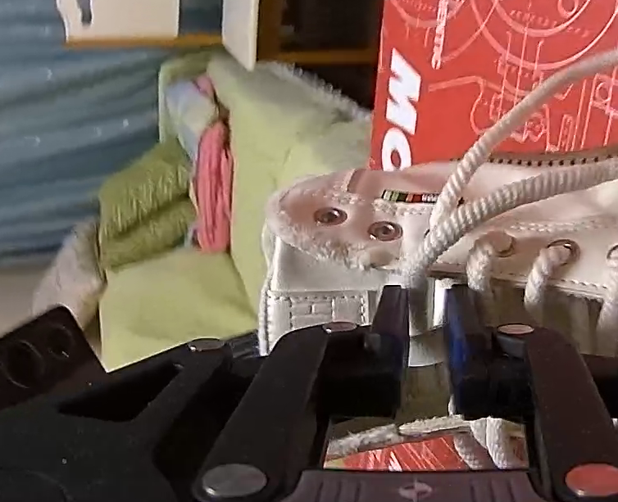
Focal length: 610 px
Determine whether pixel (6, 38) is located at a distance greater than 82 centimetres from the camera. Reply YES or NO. YES
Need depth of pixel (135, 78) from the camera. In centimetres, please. Depth: 223.8 centimetres.
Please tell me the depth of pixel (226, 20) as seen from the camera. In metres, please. It's roughly 1.760 metres from the lens.
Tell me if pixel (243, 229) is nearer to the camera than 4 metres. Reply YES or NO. YES
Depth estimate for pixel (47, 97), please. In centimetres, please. The depth is 215.3 centimetres.
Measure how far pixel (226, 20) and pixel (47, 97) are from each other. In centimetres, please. Estimated: 86.6 centimetres.
